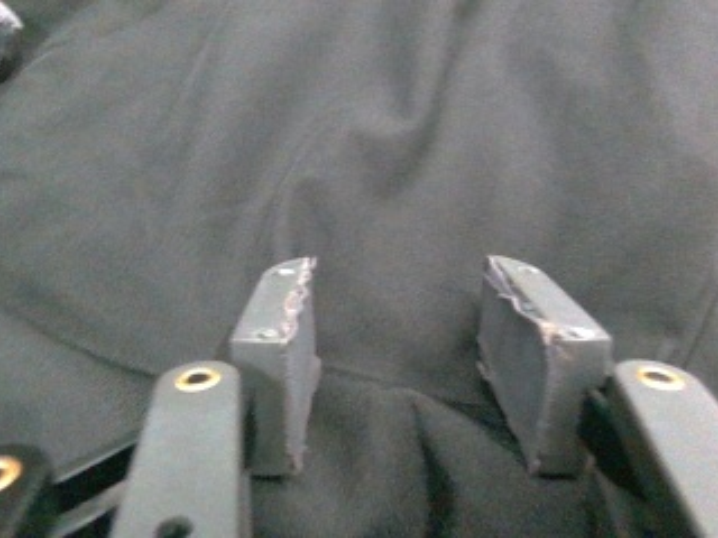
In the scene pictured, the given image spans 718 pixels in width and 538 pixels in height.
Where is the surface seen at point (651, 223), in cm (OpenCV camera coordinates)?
(8.6, -1.4, 14.3)

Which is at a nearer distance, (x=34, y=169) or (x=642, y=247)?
(x=642, y=247)

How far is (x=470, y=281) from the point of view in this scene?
143mm

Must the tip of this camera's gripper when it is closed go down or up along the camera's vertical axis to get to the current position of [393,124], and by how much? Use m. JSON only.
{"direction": "up", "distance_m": 0.058}

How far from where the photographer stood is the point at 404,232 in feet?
0.521

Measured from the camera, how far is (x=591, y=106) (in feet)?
0.541

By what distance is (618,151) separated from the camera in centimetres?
15.6

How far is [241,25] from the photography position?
0.672 feet

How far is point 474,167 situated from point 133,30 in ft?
0.539

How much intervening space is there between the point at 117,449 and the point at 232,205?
12.1 centimetres

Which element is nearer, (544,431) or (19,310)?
(544,431)

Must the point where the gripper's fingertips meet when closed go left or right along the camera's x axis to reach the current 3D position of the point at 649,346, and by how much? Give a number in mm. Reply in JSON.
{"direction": "right", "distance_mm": 61}

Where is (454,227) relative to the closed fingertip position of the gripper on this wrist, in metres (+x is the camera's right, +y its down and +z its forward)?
(0.022, -0.020, 0.045)

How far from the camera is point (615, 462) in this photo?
6.6cm

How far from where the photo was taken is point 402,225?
160 millimetres

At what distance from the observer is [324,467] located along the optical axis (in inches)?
4.42

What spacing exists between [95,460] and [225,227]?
0.383 ft

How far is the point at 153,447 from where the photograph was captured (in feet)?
0.186

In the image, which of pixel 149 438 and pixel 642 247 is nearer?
pixel 149 438

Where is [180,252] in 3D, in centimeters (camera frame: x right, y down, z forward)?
(-6.2, -0.6, 17.1)

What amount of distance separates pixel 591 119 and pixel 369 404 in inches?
4.73

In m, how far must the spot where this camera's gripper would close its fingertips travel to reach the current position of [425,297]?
0.033

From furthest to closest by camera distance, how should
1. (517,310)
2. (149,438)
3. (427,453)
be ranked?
(427,453), (517,310), (149,438)

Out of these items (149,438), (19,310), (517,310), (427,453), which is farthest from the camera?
(19,310)

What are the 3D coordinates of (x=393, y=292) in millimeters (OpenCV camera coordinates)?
(11, 7, 150)

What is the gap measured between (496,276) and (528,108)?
9.8 centimetres

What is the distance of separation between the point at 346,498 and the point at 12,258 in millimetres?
146
